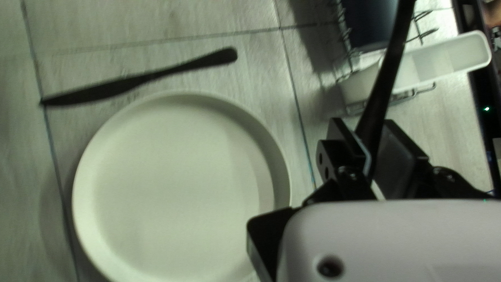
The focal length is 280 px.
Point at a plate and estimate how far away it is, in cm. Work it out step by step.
Location: (181, 170)
Opposite edges: (73, 187), (289, 187)
Size in pixels = 289 − 73 = 216 px
True size ≈ 24.8 cm
Depth = focal length × true size / size in pixels = 280 × 24.8 / 216 = 32.1 cm
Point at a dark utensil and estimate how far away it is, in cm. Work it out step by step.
Location: (105, 90)
Opposite edges: (48, 105), (237, 53)
Size in pixels = √((237 − 48)² + (105 − 53)²) = 196 px
True size ≈ 23.4 cm
Depth = focal length × true size / size in pixels = 280 × 23.4 / 196 = 33.4 cm
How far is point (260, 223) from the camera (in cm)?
10.2
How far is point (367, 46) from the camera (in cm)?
37.7
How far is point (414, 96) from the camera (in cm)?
43.1
